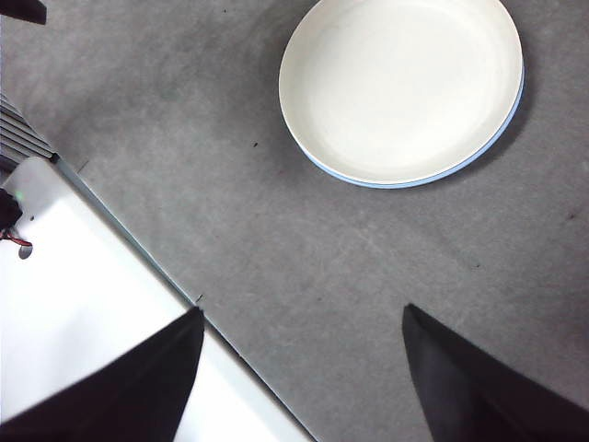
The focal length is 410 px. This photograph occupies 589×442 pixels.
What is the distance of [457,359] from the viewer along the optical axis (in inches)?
3.48

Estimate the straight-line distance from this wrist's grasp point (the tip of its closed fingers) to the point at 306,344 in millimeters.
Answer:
229

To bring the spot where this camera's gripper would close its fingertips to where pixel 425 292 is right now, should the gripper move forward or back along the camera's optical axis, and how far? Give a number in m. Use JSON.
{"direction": "forward", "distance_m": 0.200}

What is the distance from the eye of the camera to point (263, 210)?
1.271 ft

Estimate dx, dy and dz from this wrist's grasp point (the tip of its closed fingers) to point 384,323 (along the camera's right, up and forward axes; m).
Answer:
(0.064, -0.052, 0.203)

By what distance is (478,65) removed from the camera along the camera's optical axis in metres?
0.354

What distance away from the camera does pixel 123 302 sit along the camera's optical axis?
39.9 centimetres

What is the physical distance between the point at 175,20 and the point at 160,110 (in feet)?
0.389

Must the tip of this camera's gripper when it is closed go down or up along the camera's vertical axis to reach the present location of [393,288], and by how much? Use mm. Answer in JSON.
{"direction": "down", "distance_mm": 25}

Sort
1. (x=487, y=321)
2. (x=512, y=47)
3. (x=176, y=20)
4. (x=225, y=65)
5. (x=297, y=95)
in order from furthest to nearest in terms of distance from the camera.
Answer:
1. (x=176, y=20)
2. (x=225, y=65)
3. (x=297, y=95)
4. (x=512, y=47)
5. (x=487, y=321)

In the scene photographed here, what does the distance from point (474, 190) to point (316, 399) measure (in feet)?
0.683

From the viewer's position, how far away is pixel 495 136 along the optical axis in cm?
31.6

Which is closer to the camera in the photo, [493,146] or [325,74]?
[493,146]

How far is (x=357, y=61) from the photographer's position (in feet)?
1.296

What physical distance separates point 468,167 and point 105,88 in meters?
0.415

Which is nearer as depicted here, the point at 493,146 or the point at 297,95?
the point at 493,146

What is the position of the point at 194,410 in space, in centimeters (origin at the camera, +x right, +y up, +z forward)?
(-9.0, -16.0, 35.0)

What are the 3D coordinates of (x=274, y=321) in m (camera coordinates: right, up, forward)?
(-0.023, -0.087, 0.353)

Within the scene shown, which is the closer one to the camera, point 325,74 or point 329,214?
point 329,214

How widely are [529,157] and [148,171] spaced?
14.14 inches

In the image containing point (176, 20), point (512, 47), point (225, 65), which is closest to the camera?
point (512, 47)

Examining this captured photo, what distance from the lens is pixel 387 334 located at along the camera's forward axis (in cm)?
32.3

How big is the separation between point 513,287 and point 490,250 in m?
0.031

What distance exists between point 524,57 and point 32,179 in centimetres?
52.7

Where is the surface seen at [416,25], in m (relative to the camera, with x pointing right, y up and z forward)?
(0.106, 0.180, 0.386)

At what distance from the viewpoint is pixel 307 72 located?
0.400 meters

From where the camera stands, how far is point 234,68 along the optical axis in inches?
17.55
